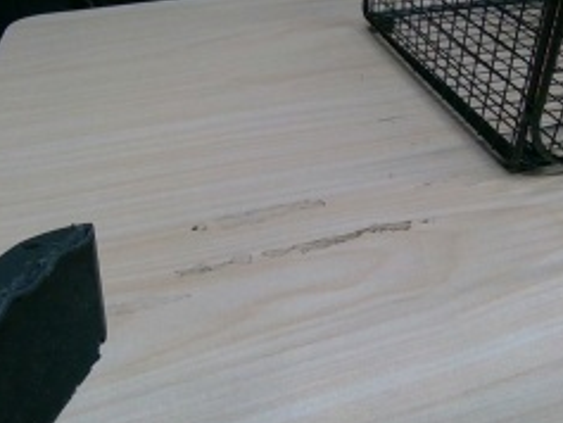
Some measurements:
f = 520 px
**The spot at pixel (112, 267) or the spot at pixel (269, 58): which one is nearer the camera? Return JSON.**
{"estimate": "spot at pixel (112, 267)"}

**How far is it from the spot at pixel (276, 24) over to the spot at pixel (252, 234) (millimeters)? Return JSON.**
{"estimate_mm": 237}

**I need to know if the spot at pixel (119, 390) is closer than 300 millimeters to the camera. Return JSON.**
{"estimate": true}

**The spot at pixel (276, 24) nearer to the lens than the spot at pixel (440, 188)? Return JSON.**
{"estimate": false}

